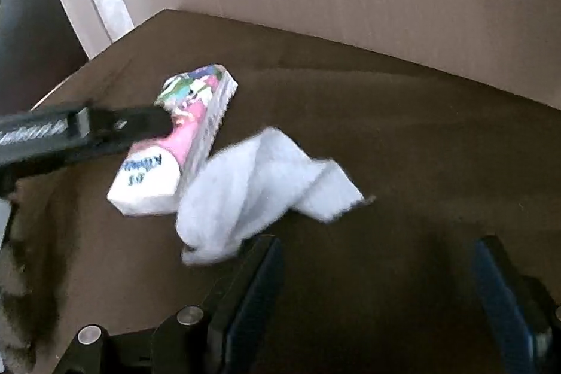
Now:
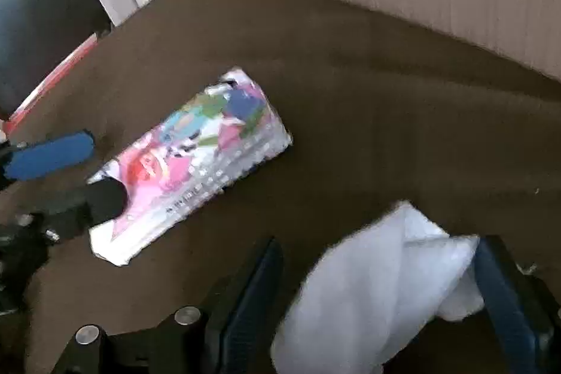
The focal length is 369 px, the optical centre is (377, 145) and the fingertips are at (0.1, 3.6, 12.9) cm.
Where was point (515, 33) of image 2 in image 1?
[386, 36]
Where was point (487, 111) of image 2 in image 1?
[356, 85]
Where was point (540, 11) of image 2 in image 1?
[396, 14]
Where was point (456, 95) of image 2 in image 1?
[336, 79]
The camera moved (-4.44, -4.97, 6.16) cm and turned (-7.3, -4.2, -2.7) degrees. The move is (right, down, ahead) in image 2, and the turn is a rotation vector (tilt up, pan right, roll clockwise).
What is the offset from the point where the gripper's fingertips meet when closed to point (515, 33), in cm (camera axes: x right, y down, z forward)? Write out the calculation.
Same point in image 1: (386, 36)
Lens distortion: too large to triangulate
Depth ≈ 17.1 cm
Right of the camera ≈ 7.0 cm
Down from the camera ≈ -5.7 cm
Offset = (right, down, depth) − fingertips = (7.0, -5.7, 17.1) − (0.1, 3.6, 12.9) = (6.9, -9.3, 4.2) cm
Between the fingers? no
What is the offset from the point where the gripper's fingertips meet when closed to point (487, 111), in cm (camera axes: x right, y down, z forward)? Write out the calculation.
Same point in image 1: (356, 85)
Lens distortion: small
Corrected for the turn = (356, 85) rotated by (7.3, 4.2, 2.7) degrees = (387, 35)
Parallax in x = 387 − 487 = -100 px
Pixels from centre = 387 − 377 = 10 px
Depth = (focal length × move right − pixels from centre × move ahead) / parallax = (369 × (-4.44) − 10 × 6.16) / (-100) = (-1638.36 − 61.6) / (-100) = -1699.96 / (-100) = 17.0 cm
Right of the camera = (x − centre x) × depth / focal length = (487 − 377) × 17.0 / 369 = 5.1 cm
Down from the camera = (y − centre y) × depth / focal length = (111 − 145) × 17.0 / 369 = -1.6 cm
Offset = (right, down, depth) − fingertips = (5.1, -1.6, 17.0) − (0.1, 3.6, 12.9) = (5.0, -5.2, 4.1) cm
Between the fingers? no
